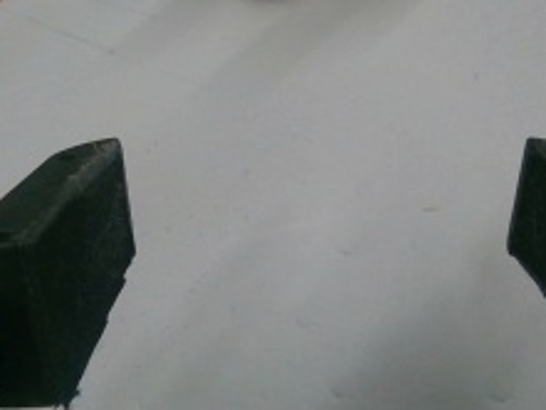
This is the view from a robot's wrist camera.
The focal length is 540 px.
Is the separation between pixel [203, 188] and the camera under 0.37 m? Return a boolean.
true

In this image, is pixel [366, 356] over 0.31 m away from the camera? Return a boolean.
false

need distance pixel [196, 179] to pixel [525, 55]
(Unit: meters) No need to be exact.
0.12 m

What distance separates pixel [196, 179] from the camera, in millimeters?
190 mm

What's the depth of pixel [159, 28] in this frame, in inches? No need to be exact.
11 in

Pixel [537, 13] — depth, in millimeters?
187 mm

